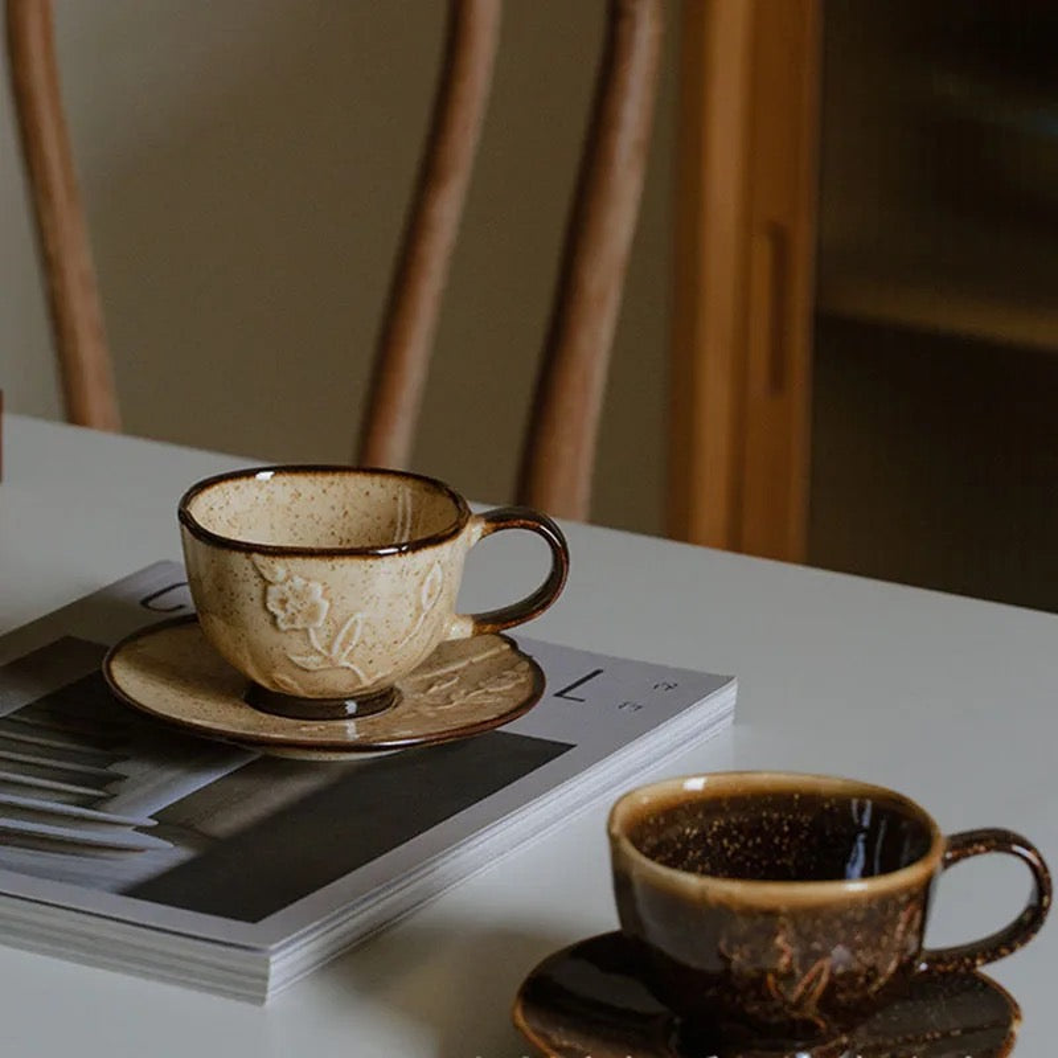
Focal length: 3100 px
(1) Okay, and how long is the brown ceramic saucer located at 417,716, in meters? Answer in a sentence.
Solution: It's 0.146 metres long.
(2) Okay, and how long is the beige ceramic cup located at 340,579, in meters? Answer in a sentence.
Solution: It's 0.128 metres long.
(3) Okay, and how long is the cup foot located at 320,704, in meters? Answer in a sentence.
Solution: It's 0.051 metres long.
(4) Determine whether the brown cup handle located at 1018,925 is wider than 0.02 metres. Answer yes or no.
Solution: yes
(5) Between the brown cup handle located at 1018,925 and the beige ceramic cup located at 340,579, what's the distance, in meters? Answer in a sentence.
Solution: It's about 0.271 metres.
